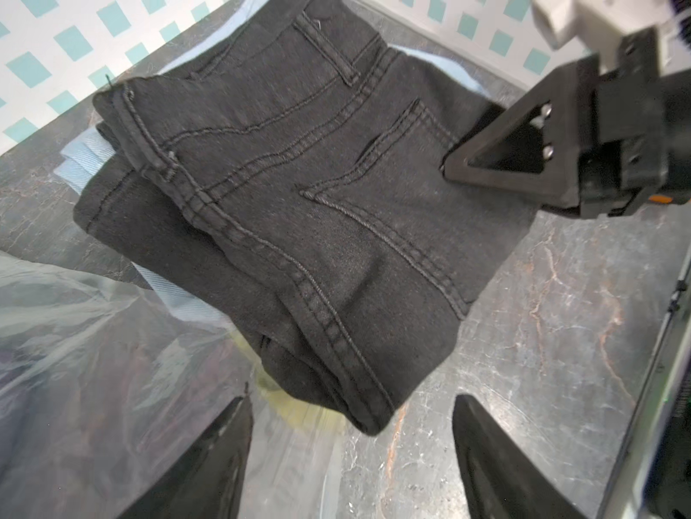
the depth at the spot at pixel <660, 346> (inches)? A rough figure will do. 11 inches from the camera.
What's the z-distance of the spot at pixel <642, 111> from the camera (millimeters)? I'd say 125 millimeters.
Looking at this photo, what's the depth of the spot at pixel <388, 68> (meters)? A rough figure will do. The camera is 0.22 meters from the spot at pixel <388, 68>.
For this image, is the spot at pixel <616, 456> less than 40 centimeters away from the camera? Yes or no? yes
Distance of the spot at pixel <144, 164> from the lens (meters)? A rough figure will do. Approximately 0.16 meters.
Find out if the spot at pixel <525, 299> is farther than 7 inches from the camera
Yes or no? yes
